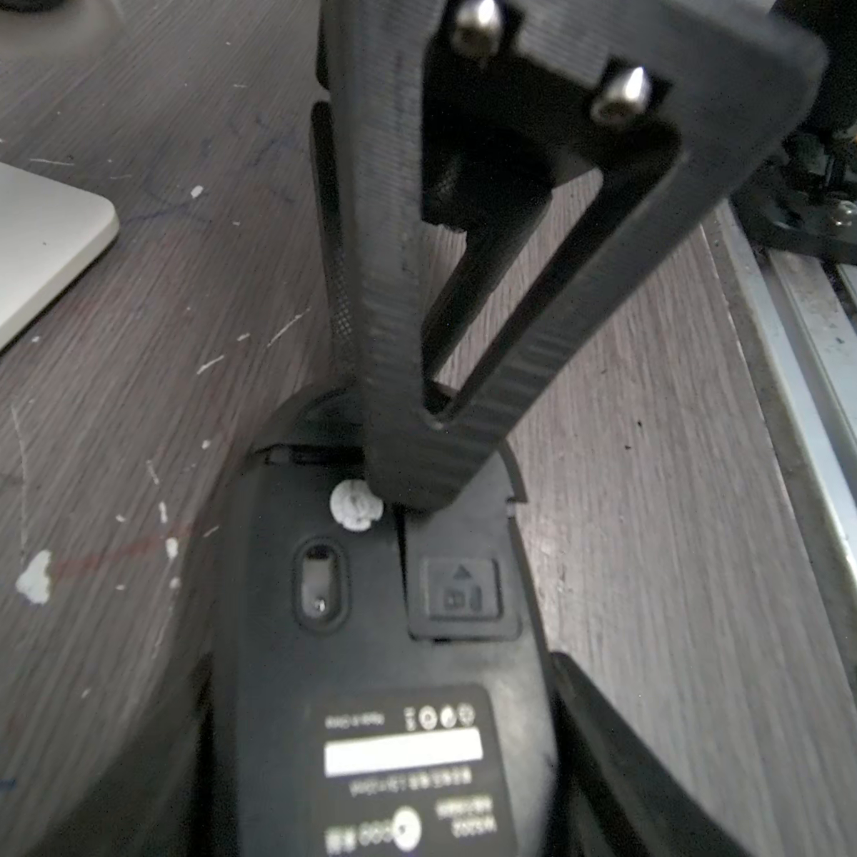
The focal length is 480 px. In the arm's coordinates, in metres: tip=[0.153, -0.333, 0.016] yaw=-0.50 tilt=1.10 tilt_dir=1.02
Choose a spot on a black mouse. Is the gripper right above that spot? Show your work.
Black mouse: pixel (368, 594)
Going straight down, the gripper lands at: (375, 682)
Error right in the picture ≈ -0.004 m
Error up in the picture ≈ 0.008 m
Picture right, in the arm's axes = (cos(yaw), sin(yaw)) = (cos(-0.50), sin(-0.50)) = (0.878, -0.479)
Picture up, in the arm's axes = (-sin(yaw), cos(yaw)) = (0.479, 0.878)
Move = error right · picture right + error up · picture up = -0.004 · (0.878, -0.479) + 0.008 · (0.479, 0.878) = (0.000, 0.009) m
New position = tip + move = (0.153, -0.333) + (0.000, 0.009) = (0.153, -0.324) m
Distance to move = √(0.000² + 0.009²) = 0.009 m
Lined up (within 0.02 m)? 0.009 < 0.02, so yes
